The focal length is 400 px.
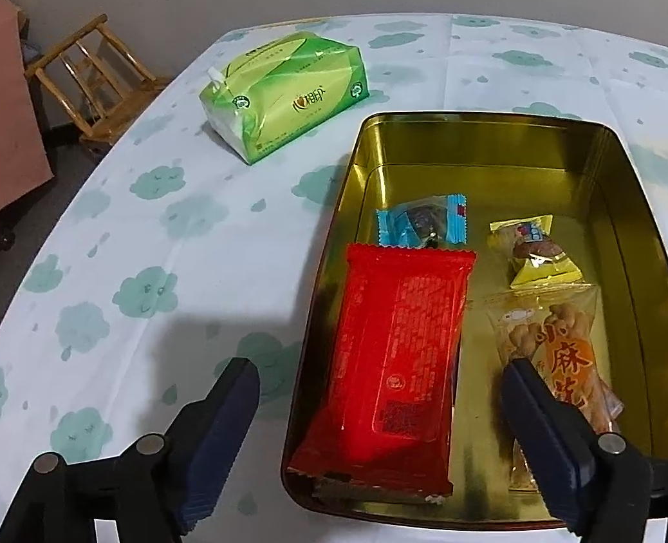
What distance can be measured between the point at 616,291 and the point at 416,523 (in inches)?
6.98

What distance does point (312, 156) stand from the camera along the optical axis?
1.041ft

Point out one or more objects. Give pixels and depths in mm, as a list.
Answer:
- gold tin [659,273]: 152 mm
- red packet [401,337]: 159 mm
- wooden chair [86,80]: 1245 mm
- yellow-wrapped snack [537,250]: 196 mm
- small blue candy [424,225]: 221 mm
- green tissue pack [286,99]: 306 mm

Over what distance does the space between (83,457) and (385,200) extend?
0.277 m

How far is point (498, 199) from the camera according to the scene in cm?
25.0

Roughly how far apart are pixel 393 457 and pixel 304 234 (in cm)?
16.9

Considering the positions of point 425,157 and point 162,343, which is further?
point 425,157

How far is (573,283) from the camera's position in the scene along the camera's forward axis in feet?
0.617

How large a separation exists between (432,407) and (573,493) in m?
0.083

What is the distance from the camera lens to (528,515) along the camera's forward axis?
144 millimetres

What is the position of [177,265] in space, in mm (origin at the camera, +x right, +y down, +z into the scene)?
(-116, -4, 279)

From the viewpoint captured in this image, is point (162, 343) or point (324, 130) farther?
point (324, 130)

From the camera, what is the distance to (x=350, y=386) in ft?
0.497

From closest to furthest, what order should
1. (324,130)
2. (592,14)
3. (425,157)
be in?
(425,157), (324,130), (592,14)

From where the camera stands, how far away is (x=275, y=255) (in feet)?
0.869

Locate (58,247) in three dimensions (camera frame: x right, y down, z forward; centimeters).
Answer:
(-28.5, -2.2, 33.5)

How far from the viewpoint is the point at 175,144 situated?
38.1 centimetres

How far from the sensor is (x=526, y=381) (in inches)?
3.52
